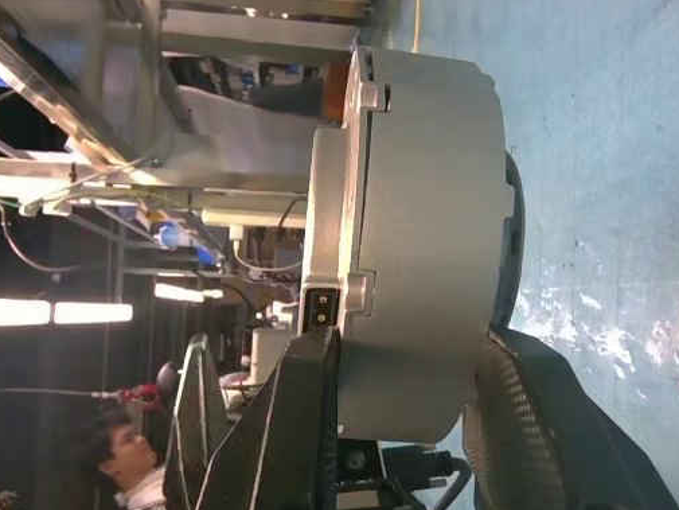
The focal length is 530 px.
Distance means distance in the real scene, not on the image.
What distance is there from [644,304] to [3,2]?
58.8 centimetres

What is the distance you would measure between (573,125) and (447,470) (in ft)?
0.58

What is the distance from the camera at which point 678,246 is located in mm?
190

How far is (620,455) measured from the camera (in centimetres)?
6.3

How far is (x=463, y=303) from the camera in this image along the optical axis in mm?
88

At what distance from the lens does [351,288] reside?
3.50 inches

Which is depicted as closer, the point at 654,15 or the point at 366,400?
the point at 366,400

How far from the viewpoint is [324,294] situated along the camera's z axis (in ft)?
0.33

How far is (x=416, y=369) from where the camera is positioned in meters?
0.09

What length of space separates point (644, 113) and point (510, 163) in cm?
15.6

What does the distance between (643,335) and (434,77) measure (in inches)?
6.25

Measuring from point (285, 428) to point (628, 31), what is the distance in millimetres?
242

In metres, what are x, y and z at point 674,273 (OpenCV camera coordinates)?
(0.122, 0.007, 0.192)

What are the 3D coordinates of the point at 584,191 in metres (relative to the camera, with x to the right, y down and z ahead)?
(0.116, -0.030, 0.251)

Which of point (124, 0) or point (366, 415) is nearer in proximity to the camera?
point (366, 415)

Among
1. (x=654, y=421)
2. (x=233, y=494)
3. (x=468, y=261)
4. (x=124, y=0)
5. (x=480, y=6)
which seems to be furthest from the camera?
(x=124, y=0)

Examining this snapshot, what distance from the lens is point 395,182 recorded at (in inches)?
3.53

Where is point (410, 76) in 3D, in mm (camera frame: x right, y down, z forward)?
(13, -33, 100)

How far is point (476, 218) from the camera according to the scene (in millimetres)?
88

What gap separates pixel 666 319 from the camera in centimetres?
19.3

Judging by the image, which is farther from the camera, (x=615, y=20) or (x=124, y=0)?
(x=124, y=0)

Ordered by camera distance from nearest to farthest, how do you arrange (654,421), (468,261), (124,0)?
1. (468,261)
2. (654,421)
3. (124,0)
